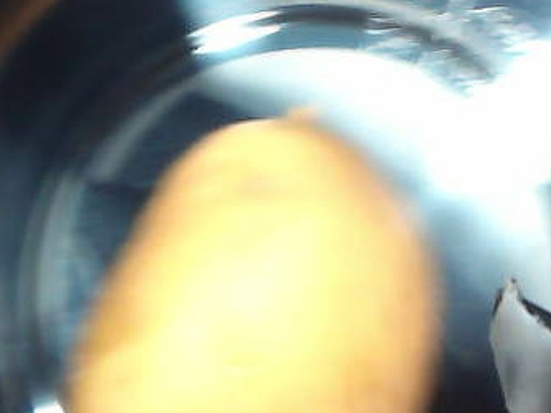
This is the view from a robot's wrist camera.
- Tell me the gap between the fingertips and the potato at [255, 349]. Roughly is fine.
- 2 cm.
